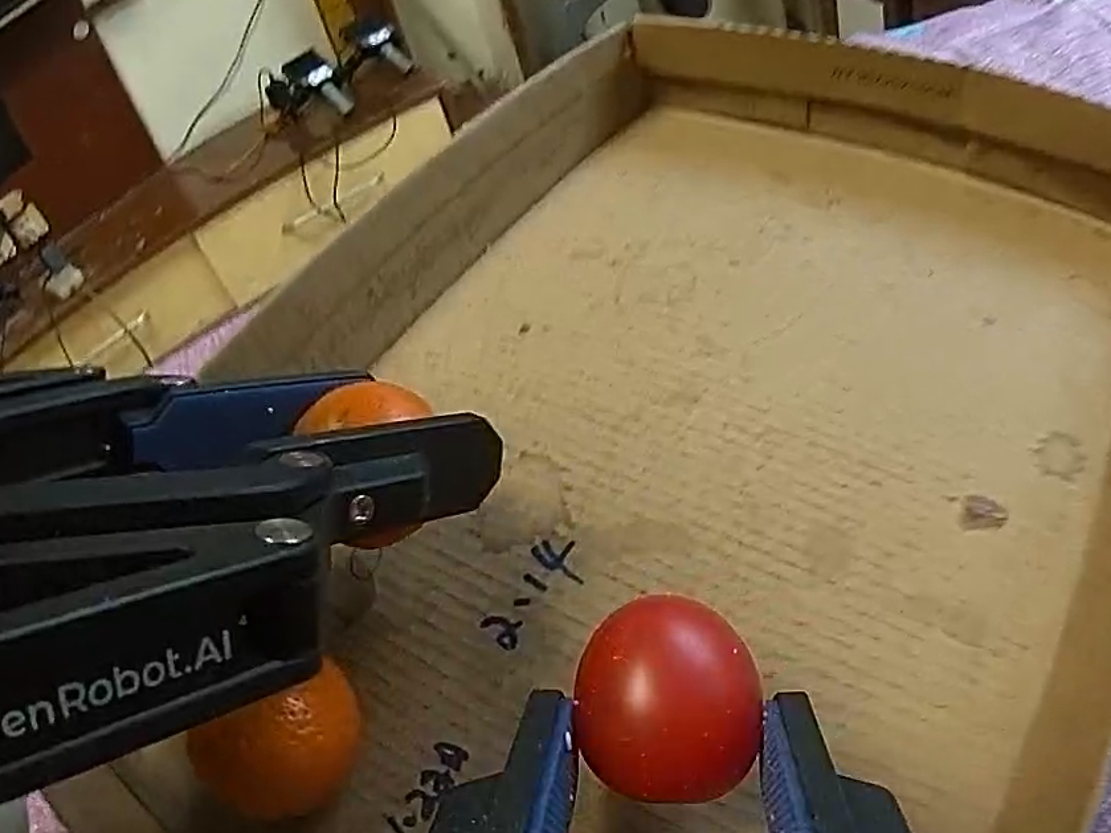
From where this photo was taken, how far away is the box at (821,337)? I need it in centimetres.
20.6 centimetres.
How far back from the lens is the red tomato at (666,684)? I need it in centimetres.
11.3 centimetres.
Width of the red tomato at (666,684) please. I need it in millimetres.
28 millimetres.
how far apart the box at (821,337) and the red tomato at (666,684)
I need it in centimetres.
12.3 centimetres.
